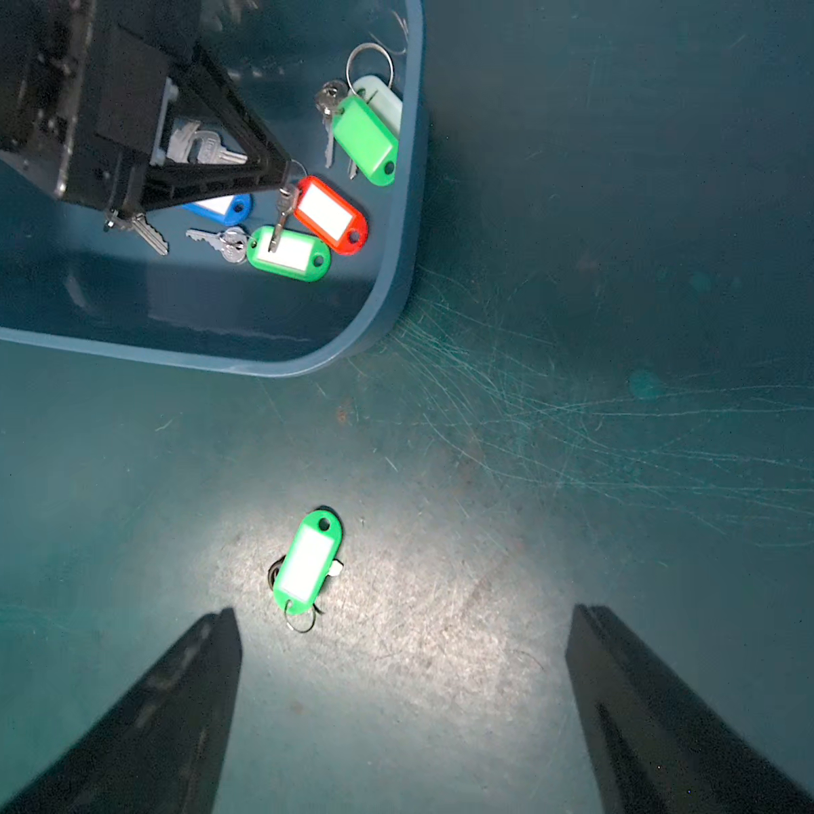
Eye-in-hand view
Which is nearer the gripper, the green tag @ (311,557) or the red-tagged key @ (324,210)? Use a full sentence.
Answer:
Measured against the red-tagged key @ (324,210) and the green tag @ (311,557), the gripper tips sit closer to the green tag.
According to the camera on the gripper, do we move up or down to point at the green-tagged key @ (302,258)? Use a full sentence.
Answer:
In image space, the end effector points at the green-tagged key @ (302,258) after moving up.
Along the line the hand is pointing, how far ahead of the fingertips does the green-tagged key @ (302,258) lie? Give it in cm. Use a full sentence.
Answer:
The fingertips would draw even with the green-tagged key @ (302,258) after a forward move of 18.0cm.
